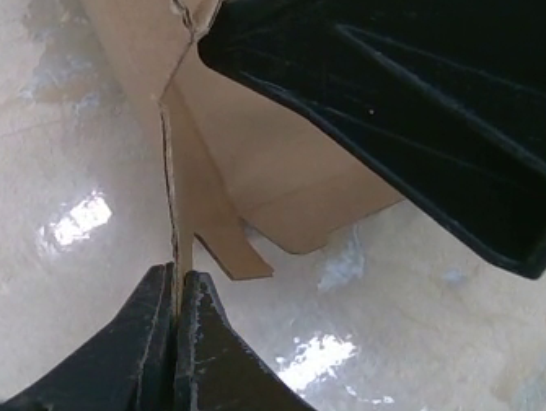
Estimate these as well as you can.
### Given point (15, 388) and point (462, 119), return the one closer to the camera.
point (462, 119)

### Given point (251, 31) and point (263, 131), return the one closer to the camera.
point (251, 31)

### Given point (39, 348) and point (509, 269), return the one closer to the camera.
point (509, 269)

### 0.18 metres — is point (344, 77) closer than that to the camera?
yes

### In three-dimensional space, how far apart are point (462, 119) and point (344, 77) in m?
0.024

